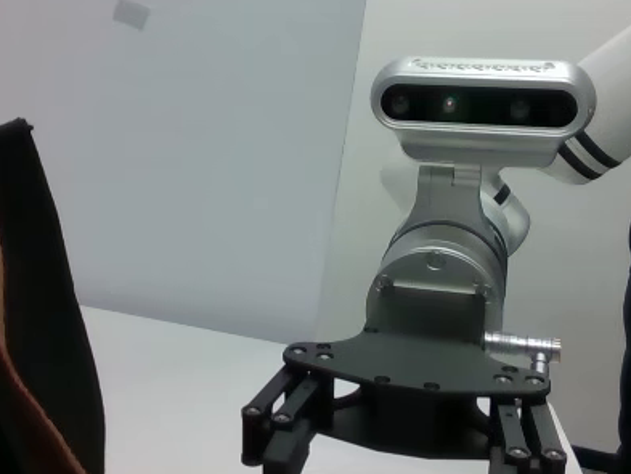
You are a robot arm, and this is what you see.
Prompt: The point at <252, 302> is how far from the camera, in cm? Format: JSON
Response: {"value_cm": 89.5}

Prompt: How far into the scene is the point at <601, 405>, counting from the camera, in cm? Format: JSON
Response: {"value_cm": 201.5}

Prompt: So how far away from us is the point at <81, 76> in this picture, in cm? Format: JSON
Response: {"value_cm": 85.9}

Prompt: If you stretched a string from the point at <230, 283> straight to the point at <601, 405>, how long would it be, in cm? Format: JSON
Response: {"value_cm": 132.3}

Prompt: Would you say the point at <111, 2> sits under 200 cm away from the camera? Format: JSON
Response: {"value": true}

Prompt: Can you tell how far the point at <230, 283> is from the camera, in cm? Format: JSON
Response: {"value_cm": 89.2}

